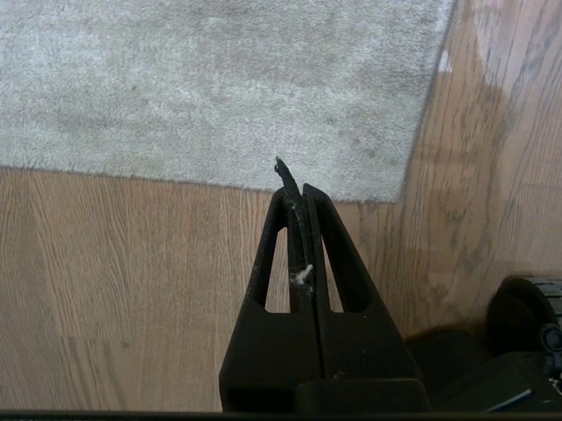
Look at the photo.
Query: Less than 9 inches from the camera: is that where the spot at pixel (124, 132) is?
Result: no
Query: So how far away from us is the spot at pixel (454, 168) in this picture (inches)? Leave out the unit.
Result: 19.3
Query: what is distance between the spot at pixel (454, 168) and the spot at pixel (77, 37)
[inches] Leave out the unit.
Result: 18.6
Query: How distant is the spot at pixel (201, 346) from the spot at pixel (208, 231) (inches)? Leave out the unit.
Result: 8.2
